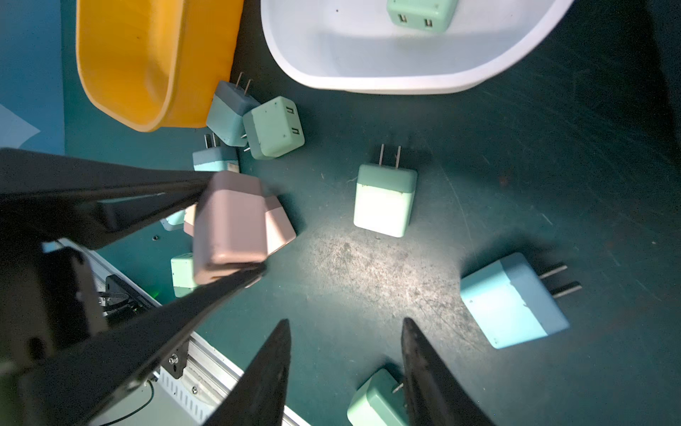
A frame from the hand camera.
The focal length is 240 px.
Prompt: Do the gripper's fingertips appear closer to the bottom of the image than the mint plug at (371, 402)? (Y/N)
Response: N

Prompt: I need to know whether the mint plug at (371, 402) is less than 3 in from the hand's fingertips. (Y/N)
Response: N

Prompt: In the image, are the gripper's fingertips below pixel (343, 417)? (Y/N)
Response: N

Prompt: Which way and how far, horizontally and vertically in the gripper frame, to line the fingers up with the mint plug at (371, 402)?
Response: right: 0.8 in; down: 5.3 in

